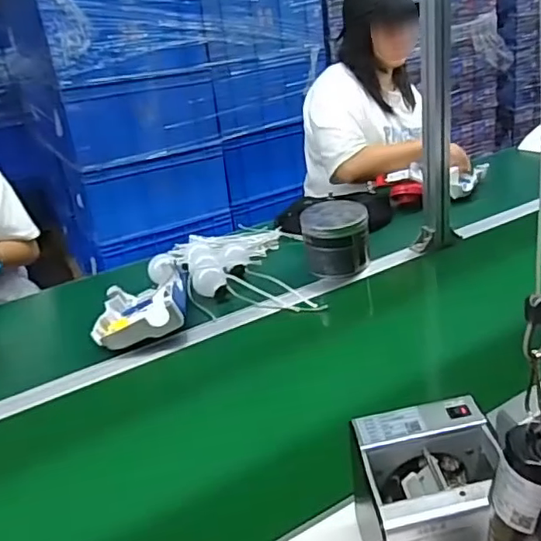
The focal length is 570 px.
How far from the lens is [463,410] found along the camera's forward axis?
0.533 m

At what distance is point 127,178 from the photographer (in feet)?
6.693

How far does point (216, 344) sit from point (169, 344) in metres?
0.085

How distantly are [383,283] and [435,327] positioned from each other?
148mm

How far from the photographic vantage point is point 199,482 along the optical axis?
2.868 ft

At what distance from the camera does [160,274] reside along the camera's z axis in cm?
108.7

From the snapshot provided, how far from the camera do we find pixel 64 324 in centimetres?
144.0

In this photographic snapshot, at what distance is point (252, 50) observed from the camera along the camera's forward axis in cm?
213.0

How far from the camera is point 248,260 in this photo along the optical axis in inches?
44.68

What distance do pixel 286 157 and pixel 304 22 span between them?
533mm

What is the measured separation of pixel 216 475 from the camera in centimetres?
88.6

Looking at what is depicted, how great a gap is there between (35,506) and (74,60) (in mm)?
1491

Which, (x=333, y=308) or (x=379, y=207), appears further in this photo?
(x=379, y=207)

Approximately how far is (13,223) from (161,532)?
31.24 inches

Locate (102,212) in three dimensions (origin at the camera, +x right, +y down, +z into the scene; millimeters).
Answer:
(-566, -205, 2049)

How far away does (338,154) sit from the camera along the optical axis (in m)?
1.364

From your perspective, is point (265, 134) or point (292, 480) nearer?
point (292, 480)

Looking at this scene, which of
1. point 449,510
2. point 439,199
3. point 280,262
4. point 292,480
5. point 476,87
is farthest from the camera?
point 476,87

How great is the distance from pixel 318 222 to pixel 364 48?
0.614 metres

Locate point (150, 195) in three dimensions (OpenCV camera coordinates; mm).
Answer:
(-418, -273, 2105)

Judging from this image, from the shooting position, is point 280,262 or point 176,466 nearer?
point 176,466

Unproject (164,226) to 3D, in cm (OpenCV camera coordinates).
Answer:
(-38.1, -16.6, 215.9)

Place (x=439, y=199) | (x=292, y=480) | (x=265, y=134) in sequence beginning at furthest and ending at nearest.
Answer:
(x=265, y=134) → (x=439, y=199) → (x=292, y=480)
